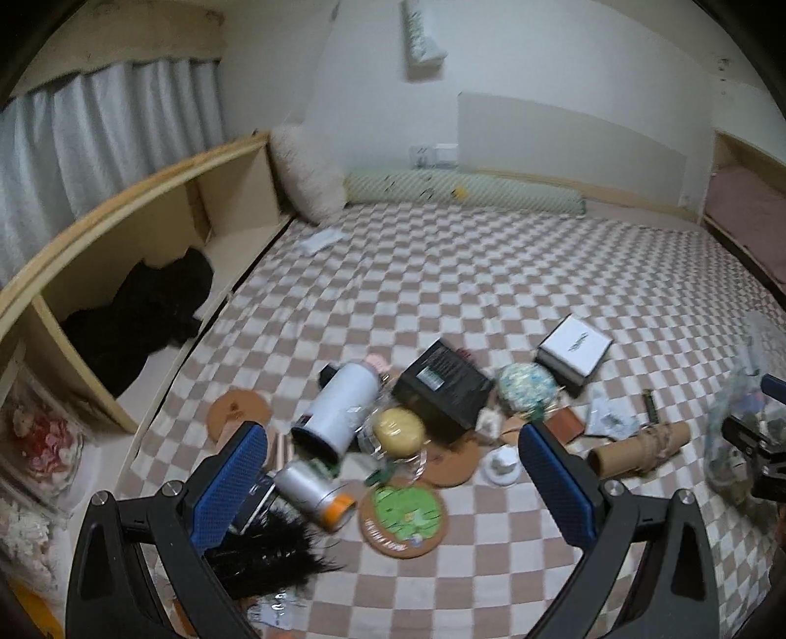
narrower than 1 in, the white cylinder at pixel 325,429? No.
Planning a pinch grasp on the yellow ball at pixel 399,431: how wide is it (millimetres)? 61 mm.
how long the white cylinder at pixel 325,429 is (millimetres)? 129 mm.
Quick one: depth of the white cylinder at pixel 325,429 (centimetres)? 31.3 cm.
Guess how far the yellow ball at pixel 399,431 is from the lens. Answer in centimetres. 32.9 cm.
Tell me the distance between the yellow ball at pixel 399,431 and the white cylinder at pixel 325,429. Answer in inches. 3.2 in.
